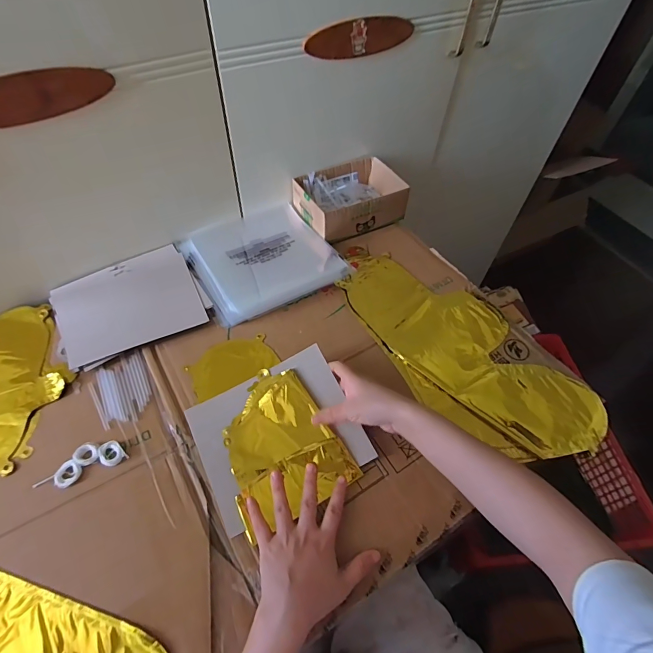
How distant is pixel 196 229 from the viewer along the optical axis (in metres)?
0.688

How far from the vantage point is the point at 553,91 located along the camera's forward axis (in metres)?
1.038

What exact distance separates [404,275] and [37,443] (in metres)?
0.580

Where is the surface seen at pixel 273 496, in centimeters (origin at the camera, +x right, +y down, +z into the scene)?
(-6.1, 19.6, 44.4)

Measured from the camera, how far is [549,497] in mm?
391

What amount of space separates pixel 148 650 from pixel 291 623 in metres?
0.146

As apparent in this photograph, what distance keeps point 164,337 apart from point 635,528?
98.2 cm

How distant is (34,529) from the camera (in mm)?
424

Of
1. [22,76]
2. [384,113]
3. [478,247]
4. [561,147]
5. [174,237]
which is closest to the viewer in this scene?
[22,76]

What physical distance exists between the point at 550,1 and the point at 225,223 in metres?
1.001

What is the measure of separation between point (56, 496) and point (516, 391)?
600 mm

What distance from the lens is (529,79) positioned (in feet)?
3.490

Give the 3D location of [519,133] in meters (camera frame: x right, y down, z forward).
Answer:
(0.585, -0.585, 1.169)

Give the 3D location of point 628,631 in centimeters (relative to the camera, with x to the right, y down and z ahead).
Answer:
(22.4, 22.6, 28.6)

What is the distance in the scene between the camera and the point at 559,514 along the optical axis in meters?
0.380

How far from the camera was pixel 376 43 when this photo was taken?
1.990 feet

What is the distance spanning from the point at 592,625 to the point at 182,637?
0.366 meters

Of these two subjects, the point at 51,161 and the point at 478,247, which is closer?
the point at 51,161

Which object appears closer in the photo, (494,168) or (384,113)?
(384,113)

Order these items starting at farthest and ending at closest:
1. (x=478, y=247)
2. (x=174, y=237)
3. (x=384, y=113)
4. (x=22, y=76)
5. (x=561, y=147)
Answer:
(x=561, y=147) → (x=478, y=247) → (x=384, y=113) → (x=174, y=237) → (x=22, y=76)

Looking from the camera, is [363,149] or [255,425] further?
[363,149]

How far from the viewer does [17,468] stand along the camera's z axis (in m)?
0.460

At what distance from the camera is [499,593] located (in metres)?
0.818
